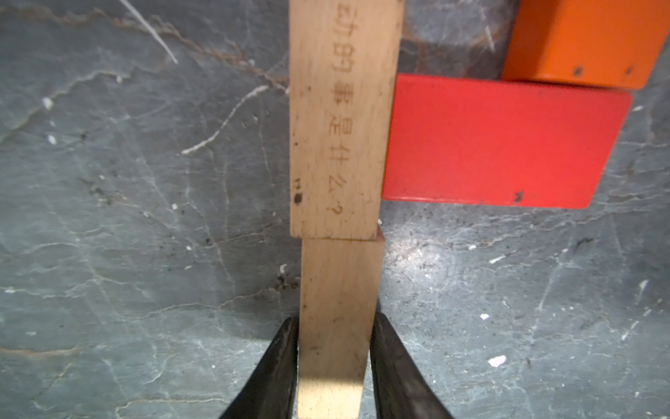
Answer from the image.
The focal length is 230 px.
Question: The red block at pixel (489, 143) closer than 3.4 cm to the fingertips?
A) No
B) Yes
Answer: A

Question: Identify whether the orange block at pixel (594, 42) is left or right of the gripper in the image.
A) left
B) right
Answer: B

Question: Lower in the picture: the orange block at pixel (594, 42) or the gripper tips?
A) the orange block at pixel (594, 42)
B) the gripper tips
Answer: B

